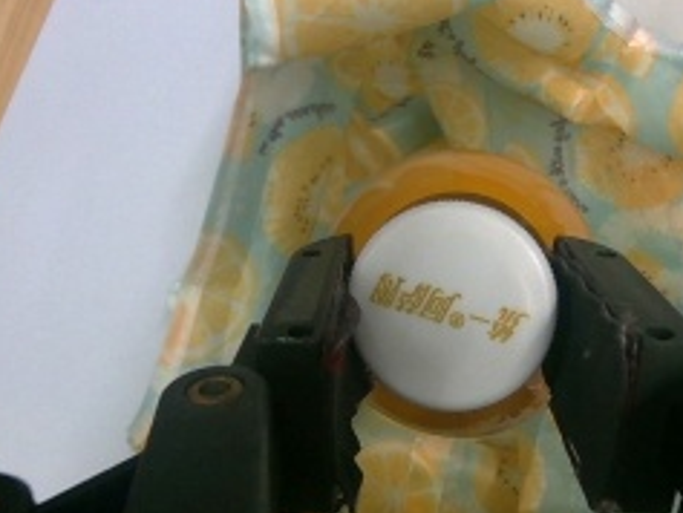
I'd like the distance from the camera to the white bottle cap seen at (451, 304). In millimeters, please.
Roughly 93 mm from the viewpoint.
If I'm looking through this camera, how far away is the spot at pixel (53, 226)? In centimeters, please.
35.3 cm from the camera.
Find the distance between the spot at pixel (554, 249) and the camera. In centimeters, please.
It's roughly 10.6 cm from the lens.
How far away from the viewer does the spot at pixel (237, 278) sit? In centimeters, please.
Approximately 21.6 cm.
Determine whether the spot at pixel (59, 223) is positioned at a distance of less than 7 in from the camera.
no
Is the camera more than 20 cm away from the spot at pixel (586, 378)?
no
